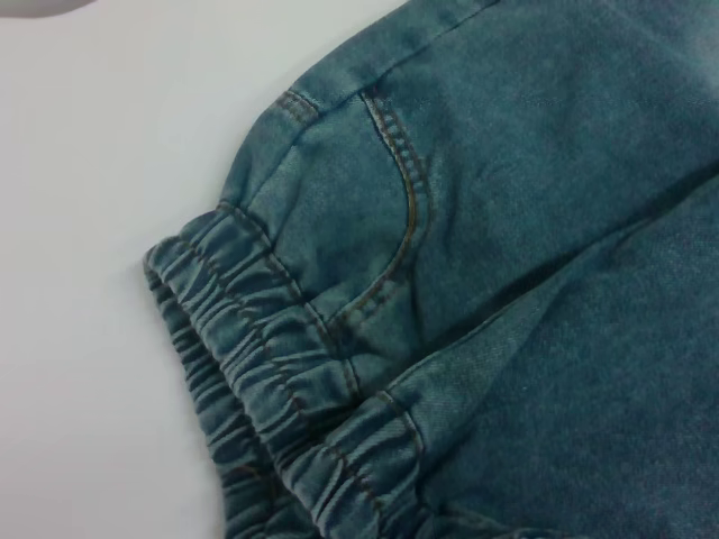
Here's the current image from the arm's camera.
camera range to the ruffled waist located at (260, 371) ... 24.5 centimeters
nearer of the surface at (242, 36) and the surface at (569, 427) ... The surface at (569, 427)
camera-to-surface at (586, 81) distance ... 29.4 centimeters
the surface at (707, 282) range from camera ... 25.1 centimeters
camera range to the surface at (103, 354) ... 26.6 centimeters
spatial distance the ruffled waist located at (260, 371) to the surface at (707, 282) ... 16.5 centimeters
